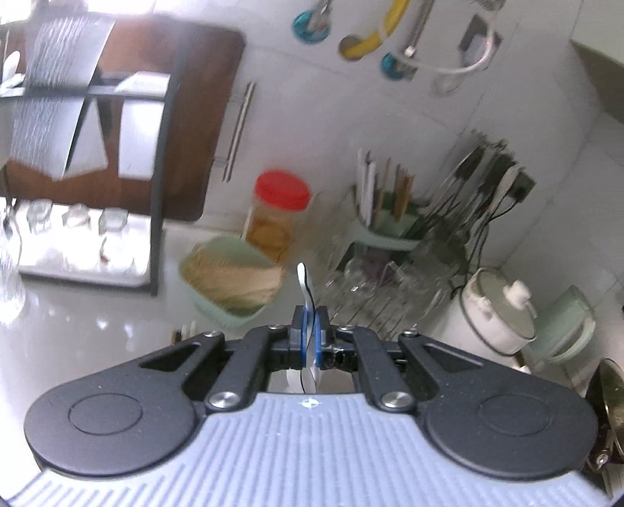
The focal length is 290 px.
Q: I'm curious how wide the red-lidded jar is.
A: Around 84 millimetres.
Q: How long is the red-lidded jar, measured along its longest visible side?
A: Around 142 millimetres.
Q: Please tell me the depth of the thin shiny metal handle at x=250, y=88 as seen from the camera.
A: Around 372 millimetres.
